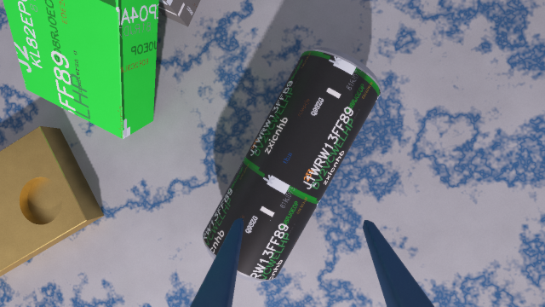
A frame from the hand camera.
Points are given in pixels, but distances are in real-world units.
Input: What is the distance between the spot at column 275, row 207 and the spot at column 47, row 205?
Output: 180 millimeters
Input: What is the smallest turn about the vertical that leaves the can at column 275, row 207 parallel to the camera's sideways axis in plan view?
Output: 61 deg
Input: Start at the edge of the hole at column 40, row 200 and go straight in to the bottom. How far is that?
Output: 6 millimeters
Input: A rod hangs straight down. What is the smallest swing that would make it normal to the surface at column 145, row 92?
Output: 90 deg
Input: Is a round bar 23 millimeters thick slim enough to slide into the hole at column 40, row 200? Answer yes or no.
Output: yes
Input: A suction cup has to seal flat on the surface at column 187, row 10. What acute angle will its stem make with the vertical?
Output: 90 deg
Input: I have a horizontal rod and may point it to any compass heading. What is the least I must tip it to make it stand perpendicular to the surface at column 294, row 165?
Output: 83 deg
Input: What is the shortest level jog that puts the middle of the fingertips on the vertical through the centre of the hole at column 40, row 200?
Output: 188 millimeters
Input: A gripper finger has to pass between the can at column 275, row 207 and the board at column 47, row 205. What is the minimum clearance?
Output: 91 millimeters
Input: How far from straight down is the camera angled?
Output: 6 deg
